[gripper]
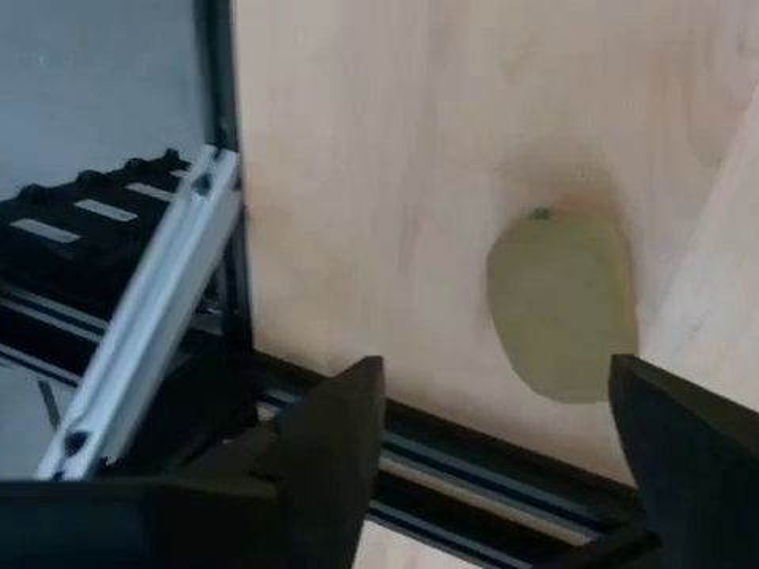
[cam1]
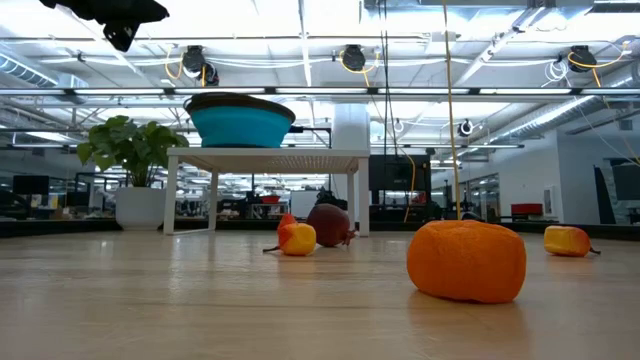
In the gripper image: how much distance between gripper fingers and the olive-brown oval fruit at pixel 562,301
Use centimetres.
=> About 5.9 centimeters
